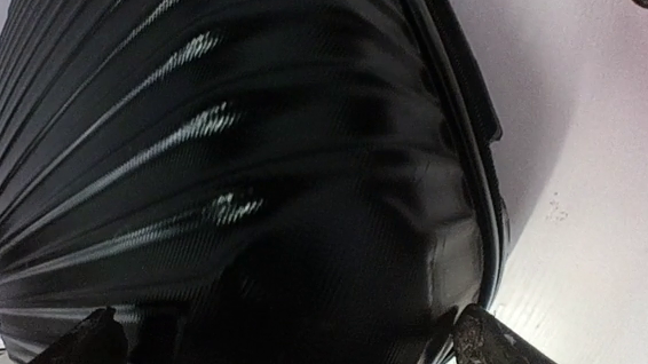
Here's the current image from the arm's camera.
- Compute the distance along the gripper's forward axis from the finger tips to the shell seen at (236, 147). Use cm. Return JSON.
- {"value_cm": 1.9}
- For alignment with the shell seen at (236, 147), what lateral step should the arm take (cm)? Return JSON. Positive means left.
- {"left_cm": 1.2}
